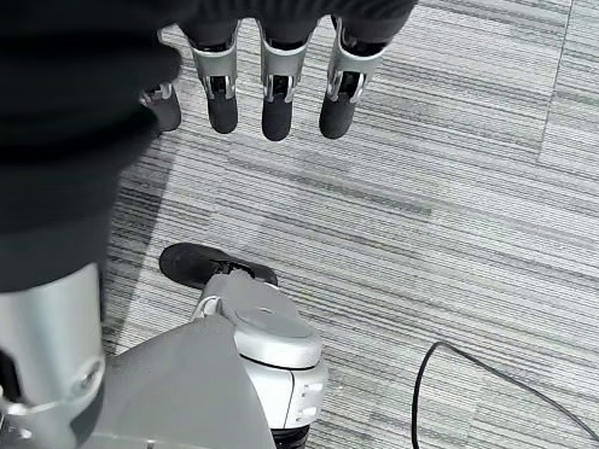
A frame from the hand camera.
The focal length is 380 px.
The scene depth at the spot at pixel (426,272) is 0.617 m.
In the comparison between the spot at pixel (114,116) and the spot at pixel (388,418), the closer to the camera is the spot at pixel (114,116).
The spot at pixel (17,421) and the spot at pixel (426,272) are 0.598 m apart.
Judging by eye, the spot at pixel (429,97) is 0.633 m from the camera.
